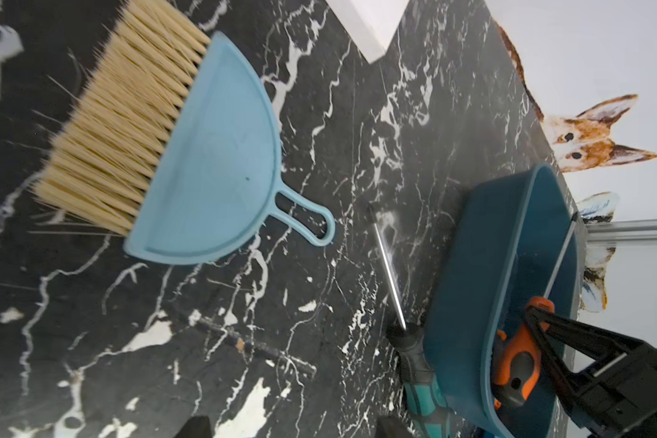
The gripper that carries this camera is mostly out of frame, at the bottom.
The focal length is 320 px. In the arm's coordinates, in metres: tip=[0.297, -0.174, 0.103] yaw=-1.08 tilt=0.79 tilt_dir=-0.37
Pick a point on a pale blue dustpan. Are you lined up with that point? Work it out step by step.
Pale blue dustpan: at (216, 186)
Spot straight below the gripper: (190, 357)
Offset right in the image ≈ 0.013 m
Offset up in the image ≈ 0.086 m
Image right, in the arm's axes = (cos(yaw), sin(yaw)) = (cos(-1.08), sin(-1.08)) = (0.471, -0.882)
Image up, in the arm's axes = (-sin(yaw), cos(yaw)) = (0.882, 0.471)
Move = offset right × image right + offset up × image up = 0.013 × (0.471, -0.882) + 0.086 × (0.882, 0.471) = (0.082, 0.029) m
New position = tip + move = (0.297, -0.174) + (0.082, 0.029) = (0.379, -0.145) m
Distance to move = √(0.082² + 0.029²) = 0.087 m
Lined up (within 0.02 m)? 0.087 ≥ 0.02, so no
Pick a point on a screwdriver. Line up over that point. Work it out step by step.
Screwdriver: at (430, 412)
Spot straight below the gripper: (190, 357)
Offset right in the image ≈ 0.183 m
Offset up in the image ≈ -0.067 m
Image right, in the arm's axes = (cos(yaw), sin(yaw)) = (cos(-1.08), sin(-1.08)) = (0.471, -0.882)
Image up, in the arm's axes = (-sin(yaw), cos(yaw)) = (0.882, 0.471)
Move = offset right × image right + offset up × image up = 0.183 × (0.471, -0.882) + (-0.067) × (0.882, 0.471) = (0.027, -0.193) m
New position = tip + move = (0.297, -0.174) + (0.027, -0.193) = (0.324, -0.367) m
Distance to move = √(0.027² + (-0.193)²) = 0.195 m
Lined up before moving (within 0.02 m)? 0.195 ≥ 0.02, so no
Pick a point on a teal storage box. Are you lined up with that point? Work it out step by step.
Teal storage box: at (512, 227)
Spot straight below the gripper: (190, 357)
Offset right in the image ≈ 0.258 m
Offset up in the image ≈ 0.073 m
Image right, in the arm's axes = (cos(yaw), sin(yaw)) = (cos(-1.08), sin(-1.08)) = (0.471, -0.882)
Image up, in the arm's axes = (-sin(yaw), cos(yaw)) = (0.882, 0.471)
Move = offset right × image right + offset up × image up = 0.258 × (0.471, -0.882) + 0.073 × (0.882, 0.471) = (0.186, -0.193) m
New position = tip + move = (0.297, -0.174) + (0.186, -0.193) = (0.483, -0.367) m
Distance to move = √(0.186² + (-0.193)²) = 0.268 m
Lined up (within 0.02 m)? 0.268 ≥ 0.02, so no
